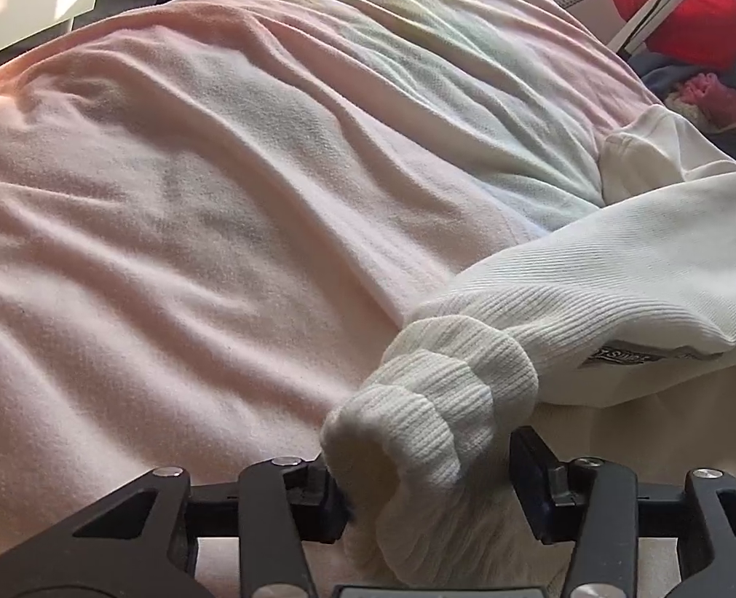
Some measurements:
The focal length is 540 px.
The surface at (515,190) appears at a camera distance of 0.315 m.
Measured from the camera, the farther of the surface at (110,530) and the surface at (664,42) is the surface at (664,42).
Looking at the surface at (52,187) and the surface at (220,188), what sits nearer the lens is the surface at (52,187).
